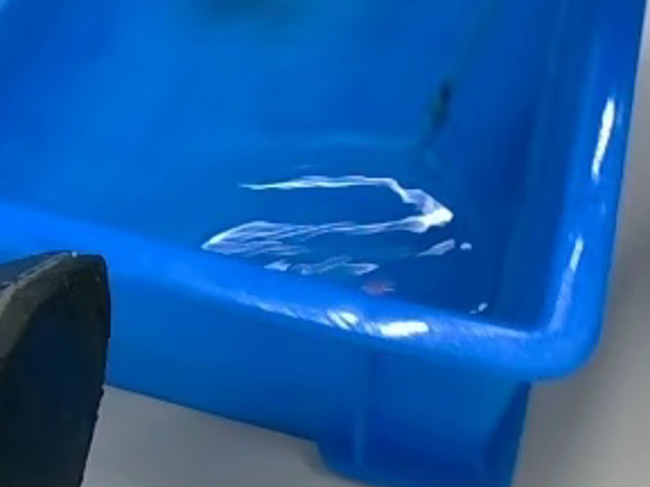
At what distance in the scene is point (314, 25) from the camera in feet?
0.917

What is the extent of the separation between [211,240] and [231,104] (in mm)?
47

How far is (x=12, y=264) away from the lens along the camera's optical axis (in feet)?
0.288

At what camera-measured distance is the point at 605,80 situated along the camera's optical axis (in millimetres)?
192

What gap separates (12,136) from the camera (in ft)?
0.858

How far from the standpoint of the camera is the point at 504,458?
0.211 metres

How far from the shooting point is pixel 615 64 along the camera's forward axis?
194 millimetres

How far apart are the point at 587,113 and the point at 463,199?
63 millimetres

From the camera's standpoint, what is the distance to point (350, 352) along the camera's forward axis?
0.175 m

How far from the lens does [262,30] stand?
0.916 feet

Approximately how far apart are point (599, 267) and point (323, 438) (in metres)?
0.082

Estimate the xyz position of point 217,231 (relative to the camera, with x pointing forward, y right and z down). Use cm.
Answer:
(24.1, -2.9, -0.3)

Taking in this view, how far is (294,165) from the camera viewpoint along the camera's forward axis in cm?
25.1

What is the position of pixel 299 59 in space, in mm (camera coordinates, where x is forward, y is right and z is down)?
(272, -8, -55)

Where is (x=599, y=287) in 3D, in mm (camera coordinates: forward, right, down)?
(165, 52, 8)
